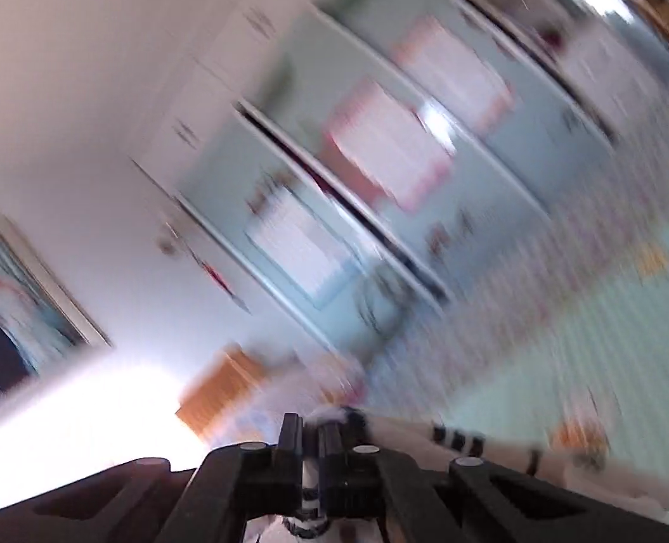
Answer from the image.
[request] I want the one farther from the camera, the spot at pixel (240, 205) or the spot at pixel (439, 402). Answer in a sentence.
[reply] Of the spot at pixel (240, 205) and the spot at pixel (439, 402), the one farther from the camera is the spot at pixel (240, 205).
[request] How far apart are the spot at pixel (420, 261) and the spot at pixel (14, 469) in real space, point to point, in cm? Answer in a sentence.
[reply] The estimated distance from the spot at pixel (14, 469) to the spot at pixel (420, 261) is 214 centimeters.
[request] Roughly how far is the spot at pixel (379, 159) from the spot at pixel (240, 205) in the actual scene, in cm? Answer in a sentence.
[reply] The estimated distance from the spot at pixel (240, 205) to the spot at pixel (379, 159) is 88 centimeters.
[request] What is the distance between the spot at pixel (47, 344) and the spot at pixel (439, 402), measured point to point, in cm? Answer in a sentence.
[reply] The real-world distance between the spot at pixel (47, 344) and the spot at pixel (439, 402) is approximately 151 centimeters.
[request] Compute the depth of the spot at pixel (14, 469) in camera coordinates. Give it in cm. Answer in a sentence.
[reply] The range from the camera to the spot at pixel (14, 469) is 122 centimeters.
